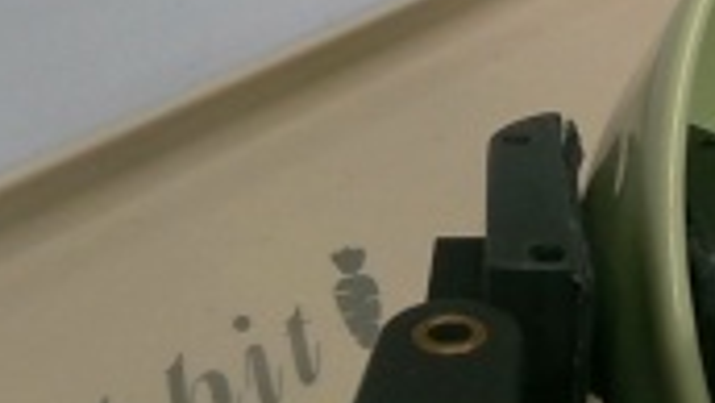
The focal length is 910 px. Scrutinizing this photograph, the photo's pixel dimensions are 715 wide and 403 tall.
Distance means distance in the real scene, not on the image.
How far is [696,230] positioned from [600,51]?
14.1cm

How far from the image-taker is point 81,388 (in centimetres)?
16.1

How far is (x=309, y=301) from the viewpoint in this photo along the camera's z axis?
0.564 ft

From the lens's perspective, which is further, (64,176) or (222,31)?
(222,31)

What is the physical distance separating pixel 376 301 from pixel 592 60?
0.08 m

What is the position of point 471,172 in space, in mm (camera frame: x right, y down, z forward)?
(24, -6, 189)

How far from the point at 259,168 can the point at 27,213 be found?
0.04 m

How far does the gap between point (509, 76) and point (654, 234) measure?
13.2 cm

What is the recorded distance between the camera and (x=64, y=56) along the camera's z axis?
19.4cm

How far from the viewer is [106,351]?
16.4cm

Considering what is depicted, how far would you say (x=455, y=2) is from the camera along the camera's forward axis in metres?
0.20

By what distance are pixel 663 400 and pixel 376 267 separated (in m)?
0.11

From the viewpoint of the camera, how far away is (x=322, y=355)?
16.8cm

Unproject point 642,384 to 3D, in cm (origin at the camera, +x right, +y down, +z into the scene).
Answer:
(2.4, 1.6, 7.5)

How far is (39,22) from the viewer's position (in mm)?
197

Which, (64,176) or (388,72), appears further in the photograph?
(388,72)

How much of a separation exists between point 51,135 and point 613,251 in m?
0.13

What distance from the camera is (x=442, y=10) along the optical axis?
20.0cm

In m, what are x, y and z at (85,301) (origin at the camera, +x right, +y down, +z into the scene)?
(-0.046, 0.017, 0.168)

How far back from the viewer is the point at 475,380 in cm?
6.5
